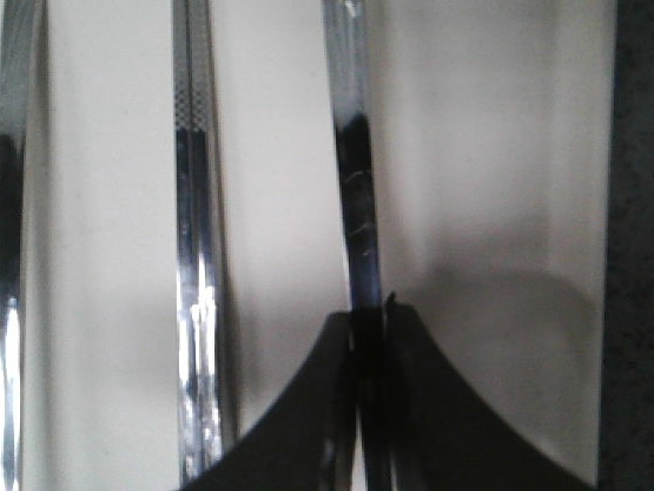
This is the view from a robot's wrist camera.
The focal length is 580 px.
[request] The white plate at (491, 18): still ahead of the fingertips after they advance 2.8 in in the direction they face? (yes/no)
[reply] no
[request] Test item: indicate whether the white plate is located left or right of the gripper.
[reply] right
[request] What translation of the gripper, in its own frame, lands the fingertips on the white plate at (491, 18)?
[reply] right 1.0 in, up 2.4 in, forward 1.4 in
